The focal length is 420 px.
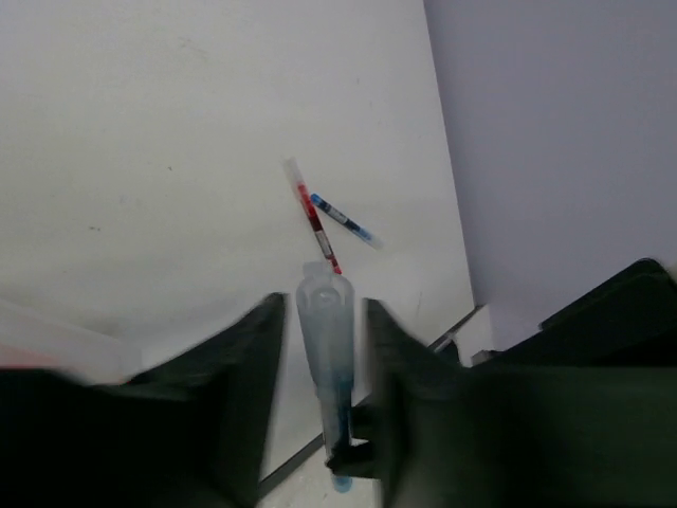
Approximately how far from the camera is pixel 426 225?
2.255 ft

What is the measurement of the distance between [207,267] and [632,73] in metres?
0.716

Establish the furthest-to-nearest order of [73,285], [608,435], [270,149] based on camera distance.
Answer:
[270,149], [73,285], [608,435]

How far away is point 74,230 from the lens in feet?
0.878

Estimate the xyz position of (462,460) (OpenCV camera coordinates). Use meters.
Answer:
(0.011, 0.017, 0.035)

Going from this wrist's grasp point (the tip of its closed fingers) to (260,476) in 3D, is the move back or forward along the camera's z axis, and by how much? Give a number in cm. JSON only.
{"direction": "back", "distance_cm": 5.1}

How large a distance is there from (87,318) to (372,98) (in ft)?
1.541

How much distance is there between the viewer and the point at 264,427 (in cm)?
10.2

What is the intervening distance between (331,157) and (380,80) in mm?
196

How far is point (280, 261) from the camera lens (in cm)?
41.3

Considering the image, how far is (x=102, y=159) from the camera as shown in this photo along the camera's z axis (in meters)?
0.286

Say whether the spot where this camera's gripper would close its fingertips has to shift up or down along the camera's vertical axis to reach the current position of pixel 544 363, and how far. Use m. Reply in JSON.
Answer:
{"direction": "down", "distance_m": 0.019}

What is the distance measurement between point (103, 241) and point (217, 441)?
0.263m

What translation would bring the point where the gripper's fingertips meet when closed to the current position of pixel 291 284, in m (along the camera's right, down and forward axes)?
(-0.042, 0.010, 0.272)

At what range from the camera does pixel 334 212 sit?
1.582ft

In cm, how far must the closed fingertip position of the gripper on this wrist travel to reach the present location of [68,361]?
16.1

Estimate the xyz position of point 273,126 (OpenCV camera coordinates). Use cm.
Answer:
(-6.7, -13.4, 42.5)

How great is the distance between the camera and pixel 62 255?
0.857 ft

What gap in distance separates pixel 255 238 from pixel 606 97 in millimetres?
640

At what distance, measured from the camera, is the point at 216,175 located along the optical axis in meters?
0.362

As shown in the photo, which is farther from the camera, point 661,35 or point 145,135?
point 661,35

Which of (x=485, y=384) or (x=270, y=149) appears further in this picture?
(x=270, y=149)

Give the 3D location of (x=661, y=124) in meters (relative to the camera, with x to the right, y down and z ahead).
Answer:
(0.505, -0.208, 0.642)

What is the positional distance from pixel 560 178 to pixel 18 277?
0.780 m

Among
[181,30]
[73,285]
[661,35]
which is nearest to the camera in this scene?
[73,285]

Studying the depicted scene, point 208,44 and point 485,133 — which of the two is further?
point 485,133

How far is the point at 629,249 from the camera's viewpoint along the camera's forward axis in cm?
69.4
